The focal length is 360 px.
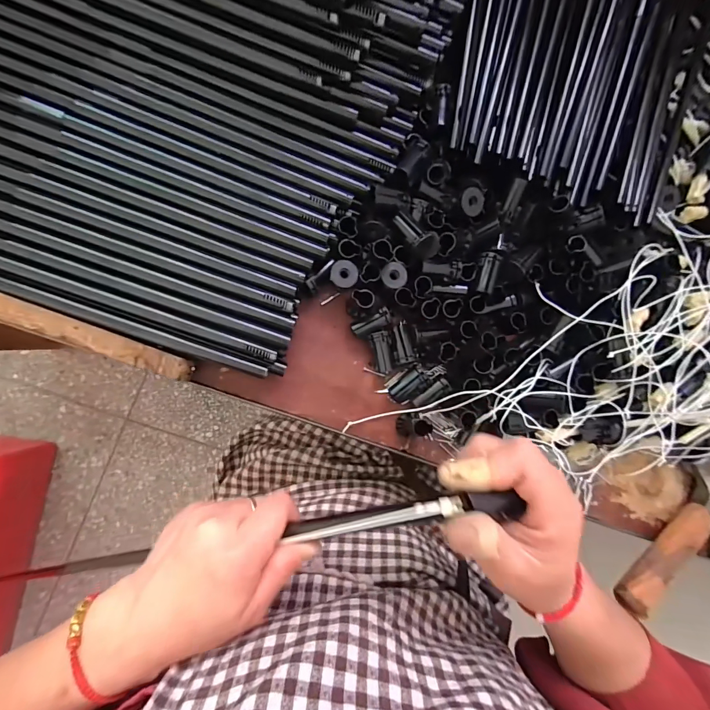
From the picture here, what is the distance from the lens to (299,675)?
0.178 m

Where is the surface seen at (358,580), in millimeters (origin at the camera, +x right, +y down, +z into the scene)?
(3, 180, 289)

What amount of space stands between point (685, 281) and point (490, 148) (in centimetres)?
21.4

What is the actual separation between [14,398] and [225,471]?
850 millimetres

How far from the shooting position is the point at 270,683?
0.564ft

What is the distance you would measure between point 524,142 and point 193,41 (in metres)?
0.272

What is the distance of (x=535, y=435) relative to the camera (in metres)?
0.321

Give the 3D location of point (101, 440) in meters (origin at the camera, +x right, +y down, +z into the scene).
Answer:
(-0.663, 0.224, 0.943)

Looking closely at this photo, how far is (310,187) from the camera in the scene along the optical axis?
0.956ft

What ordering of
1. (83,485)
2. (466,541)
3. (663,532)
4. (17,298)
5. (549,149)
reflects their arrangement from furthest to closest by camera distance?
1. (83,485)
2. (663,532)
3. (549,149)
4. (17,298)
5. (466,541)

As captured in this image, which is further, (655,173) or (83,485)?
(83,485)

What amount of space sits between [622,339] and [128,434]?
106.9 centimetres

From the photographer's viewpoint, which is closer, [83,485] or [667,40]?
[667,40]

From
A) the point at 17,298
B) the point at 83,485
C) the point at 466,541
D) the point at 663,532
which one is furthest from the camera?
the point at 83,485

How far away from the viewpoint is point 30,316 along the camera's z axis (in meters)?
0.250

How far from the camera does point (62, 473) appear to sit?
3.045ft

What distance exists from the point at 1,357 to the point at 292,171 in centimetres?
103.1

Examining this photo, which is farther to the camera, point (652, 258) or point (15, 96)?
point (652, 258)

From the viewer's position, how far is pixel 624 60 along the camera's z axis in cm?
32.7

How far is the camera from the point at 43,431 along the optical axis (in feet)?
3.054

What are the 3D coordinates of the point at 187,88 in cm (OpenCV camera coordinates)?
(-13.1, -20.8, 28.1)

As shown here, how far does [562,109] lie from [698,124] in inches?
6.61

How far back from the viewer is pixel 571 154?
308mm
